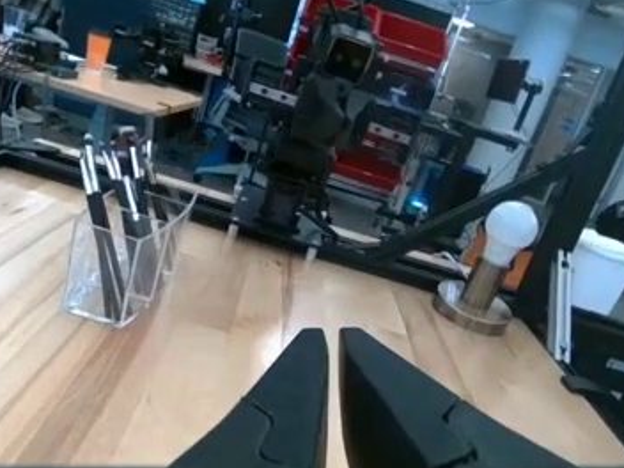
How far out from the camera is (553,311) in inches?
28.86

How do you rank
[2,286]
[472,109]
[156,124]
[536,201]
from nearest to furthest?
[2,286] → [536,201] → [156,124] → [472,109]

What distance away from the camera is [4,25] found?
2.137 m

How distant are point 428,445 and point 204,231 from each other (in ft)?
2.239

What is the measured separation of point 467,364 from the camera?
59.6cm

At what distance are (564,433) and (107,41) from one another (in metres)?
2.179

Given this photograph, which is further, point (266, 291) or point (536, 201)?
point (536, 201)

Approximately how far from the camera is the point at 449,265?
33.51 inches

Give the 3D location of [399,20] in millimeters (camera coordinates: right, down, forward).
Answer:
(618, -1519, 4190)

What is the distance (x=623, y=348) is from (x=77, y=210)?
738mm

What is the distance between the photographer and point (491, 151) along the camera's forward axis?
378.4 centimetres

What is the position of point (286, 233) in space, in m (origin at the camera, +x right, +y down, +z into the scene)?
(-0.035, -0.001, 0.759)

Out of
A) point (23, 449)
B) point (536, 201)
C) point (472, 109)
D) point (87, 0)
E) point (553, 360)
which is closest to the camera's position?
point (23, 449)

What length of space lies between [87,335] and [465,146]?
11.825 ft

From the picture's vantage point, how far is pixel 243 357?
470 millimetres

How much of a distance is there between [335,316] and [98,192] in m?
0.274

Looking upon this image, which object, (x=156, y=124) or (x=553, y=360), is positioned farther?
(x=156, y=124)

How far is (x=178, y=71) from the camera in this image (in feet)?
9.264

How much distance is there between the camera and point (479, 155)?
3.825 metres

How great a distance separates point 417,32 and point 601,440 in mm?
4022

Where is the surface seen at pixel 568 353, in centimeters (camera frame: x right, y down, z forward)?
(30.7, 14.4, 70.0)

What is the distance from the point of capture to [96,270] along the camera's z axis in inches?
18.54

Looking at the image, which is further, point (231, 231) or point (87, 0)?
point (87, 0)
